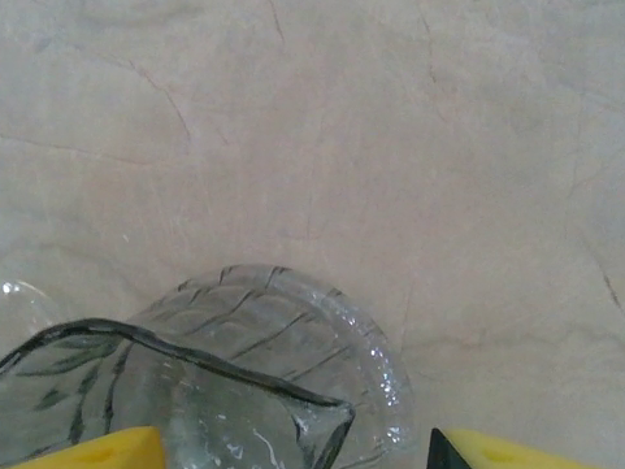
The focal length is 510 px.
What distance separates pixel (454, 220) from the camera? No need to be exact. 7 in
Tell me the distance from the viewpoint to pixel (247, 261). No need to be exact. 8 in
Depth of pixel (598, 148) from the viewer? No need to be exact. 6 in
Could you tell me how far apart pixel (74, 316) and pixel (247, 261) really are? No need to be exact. 3 in
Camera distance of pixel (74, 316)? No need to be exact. 9 in
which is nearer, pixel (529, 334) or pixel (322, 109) pixel (529, 334)
